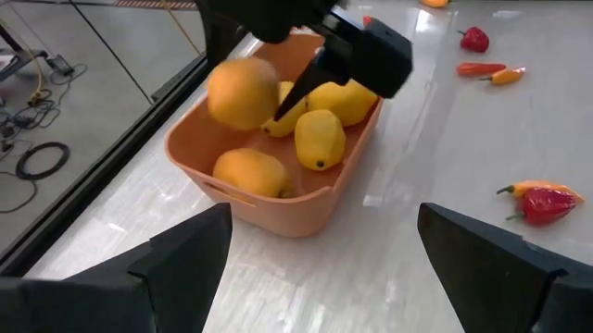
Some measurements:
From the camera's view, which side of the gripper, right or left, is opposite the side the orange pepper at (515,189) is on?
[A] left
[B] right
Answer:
A
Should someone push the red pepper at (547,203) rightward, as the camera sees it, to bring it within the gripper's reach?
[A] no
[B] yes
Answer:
A
